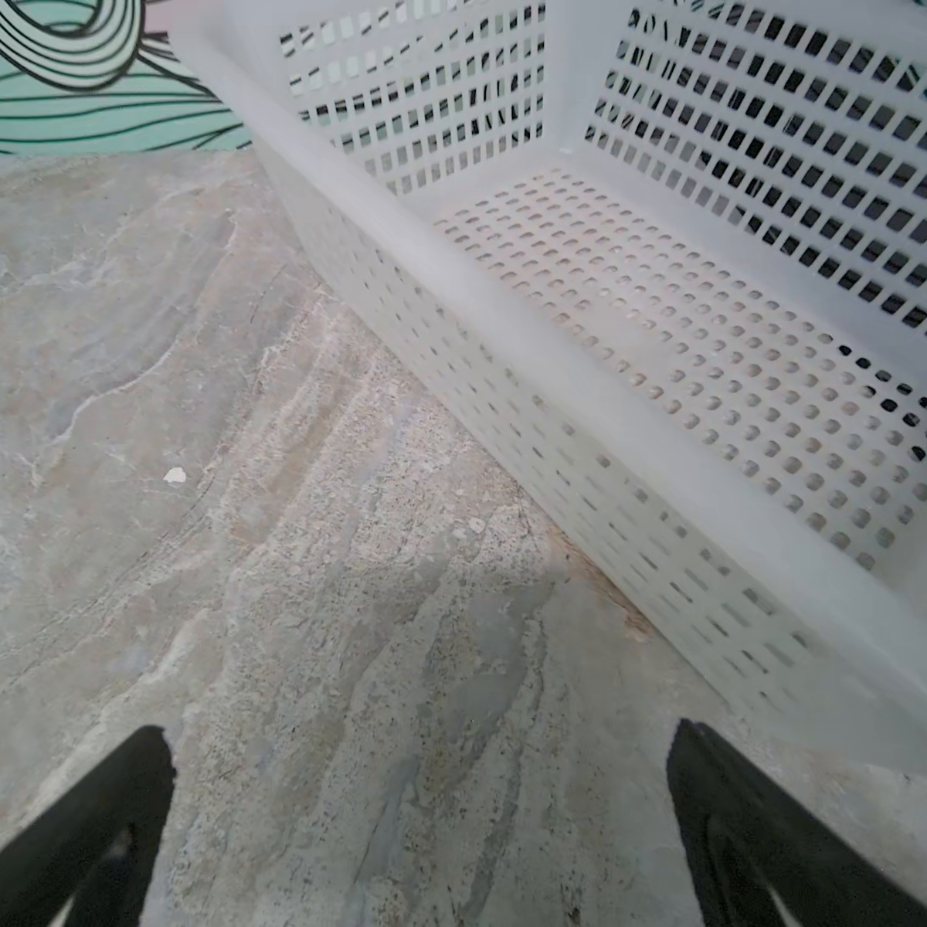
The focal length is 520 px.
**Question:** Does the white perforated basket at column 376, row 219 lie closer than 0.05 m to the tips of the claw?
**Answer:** No

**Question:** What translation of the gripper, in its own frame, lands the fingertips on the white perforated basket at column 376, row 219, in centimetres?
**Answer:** Left 0.8 cm / up 7.9 cm / forward 9.1 cm

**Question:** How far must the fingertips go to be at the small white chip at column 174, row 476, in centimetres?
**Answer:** ~15.3 cm

